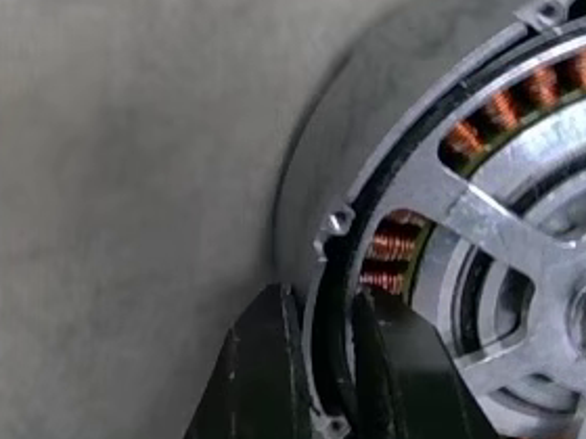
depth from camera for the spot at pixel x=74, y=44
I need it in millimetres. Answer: About 93 millimetres
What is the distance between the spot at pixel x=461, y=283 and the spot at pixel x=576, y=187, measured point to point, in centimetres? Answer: About 1.8 centimetres
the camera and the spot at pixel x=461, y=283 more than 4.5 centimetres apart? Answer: Yep
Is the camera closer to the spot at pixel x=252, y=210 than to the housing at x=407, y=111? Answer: Nope
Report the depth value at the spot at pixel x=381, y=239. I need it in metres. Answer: About 0.099 metres
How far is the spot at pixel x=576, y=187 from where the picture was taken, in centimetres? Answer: About 10.1 centimetres
